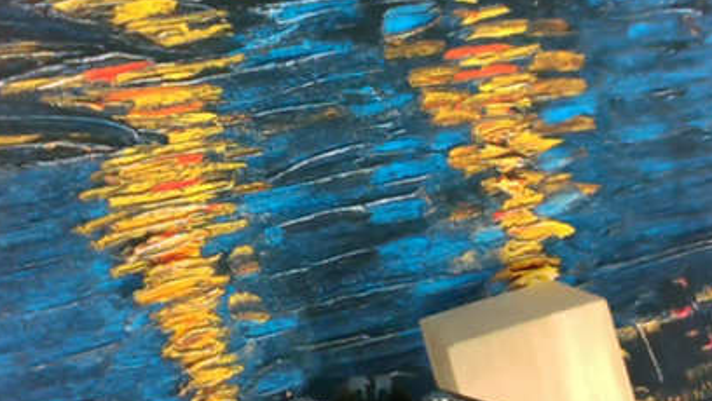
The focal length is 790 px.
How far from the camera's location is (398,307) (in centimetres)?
32.7

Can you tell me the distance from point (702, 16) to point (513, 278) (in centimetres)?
13.8

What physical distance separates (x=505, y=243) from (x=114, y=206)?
6.30 inches

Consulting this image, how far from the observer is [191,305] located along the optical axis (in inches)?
12.65

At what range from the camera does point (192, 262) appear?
32.1 centimetres

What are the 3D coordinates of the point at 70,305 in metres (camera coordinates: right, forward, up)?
(-0.113, 0.318, -0.042)

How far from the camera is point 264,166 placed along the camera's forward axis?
322 mm

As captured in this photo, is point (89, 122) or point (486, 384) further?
point (89, 122)

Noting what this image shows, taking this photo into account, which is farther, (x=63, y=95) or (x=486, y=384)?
(x=63, y=95)

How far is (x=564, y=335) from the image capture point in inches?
10.76

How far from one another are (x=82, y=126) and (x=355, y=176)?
110mm

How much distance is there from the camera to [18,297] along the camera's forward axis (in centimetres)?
31.6

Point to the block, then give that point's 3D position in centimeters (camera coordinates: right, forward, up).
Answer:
[531, 360], at (6.1, 27.2, -5.5)

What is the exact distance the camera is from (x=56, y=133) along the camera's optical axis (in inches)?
12.40

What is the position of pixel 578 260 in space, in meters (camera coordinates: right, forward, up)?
(0.094, 0.332, -0.025)

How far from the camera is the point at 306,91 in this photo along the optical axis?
0.322m

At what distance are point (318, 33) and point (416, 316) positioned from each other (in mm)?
123
